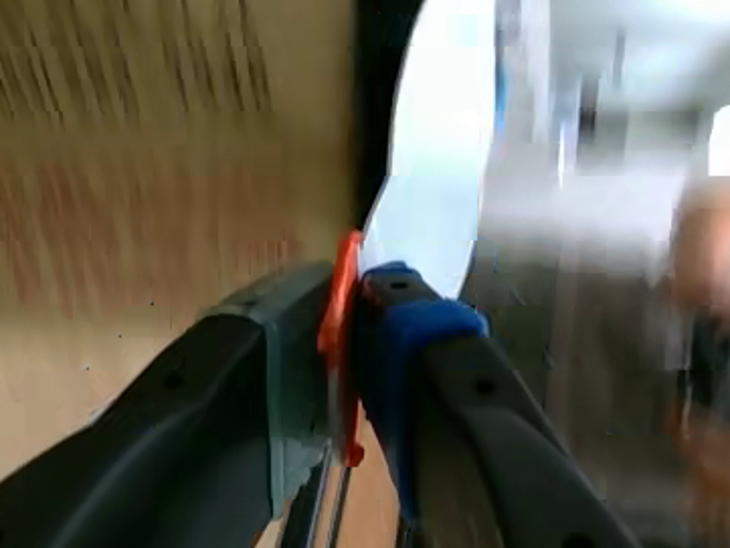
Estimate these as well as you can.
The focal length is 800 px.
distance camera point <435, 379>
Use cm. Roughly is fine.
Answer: 9 centimeters
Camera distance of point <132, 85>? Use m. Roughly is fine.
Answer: 0.14 meters
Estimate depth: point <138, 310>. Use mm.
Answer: 177 millimeters
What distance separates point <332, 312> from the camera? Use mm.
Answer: 109 millimeters
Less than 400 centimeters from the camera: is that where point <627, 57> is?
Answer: yep
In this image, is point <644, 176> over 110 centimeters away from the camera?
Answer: yep
